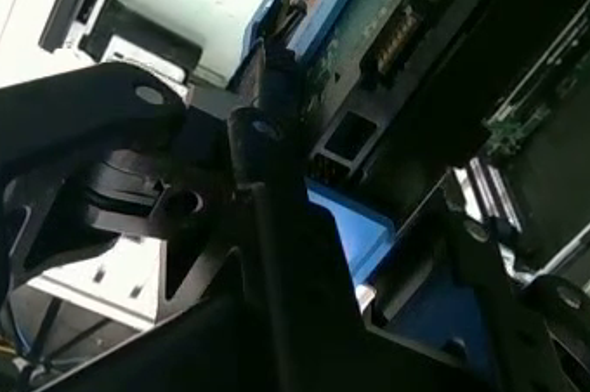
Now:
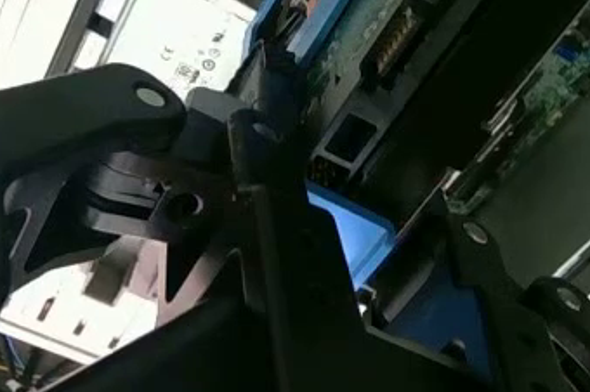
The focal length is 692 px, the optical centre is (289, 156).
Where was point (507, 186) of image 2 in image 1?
[566, 107]
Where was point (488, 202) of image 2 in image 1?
[544, 125]
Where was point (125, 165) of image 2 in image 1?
moved
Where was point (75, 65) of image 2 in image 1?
out of view
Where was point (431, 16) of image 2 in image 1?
moved
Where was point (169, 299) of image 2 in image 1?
on the gripper
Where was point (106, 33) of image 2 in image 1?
out of view
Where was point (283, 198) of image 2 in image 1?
on the gripper
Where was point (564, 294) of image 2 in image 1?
on the gripper
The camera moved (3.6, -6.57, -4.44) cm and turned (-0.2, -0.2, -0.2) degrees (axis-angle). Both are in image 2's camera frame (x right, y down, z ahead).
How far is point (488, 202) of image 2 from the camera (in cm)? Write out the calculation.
Same point in image 1: (544, 125)
Lens distortion: small
Without the rotation = (544, 125) rotated by (0.2, 0.2, 0.2) degrees = (547, 123)
Disparity in y = 123 − 202 = -79 px
Pixels from centre = 123 − 156 = -33 px
Depth = (focal length × move down − pixels from centre × move ahead) ÷ disparity = (692 × (-6.57) − (-33) × (-4.44)) ÷ (-79) = (-4546.44 − 146.52) ÷ (-79) = -4692.96 ÷ (-79) = 59.4 cm
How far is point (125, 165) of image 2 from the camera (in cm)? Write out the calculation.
Same point in image 1: it moved, so can't triangulate
Depth by eye ≈ 10.5 cm
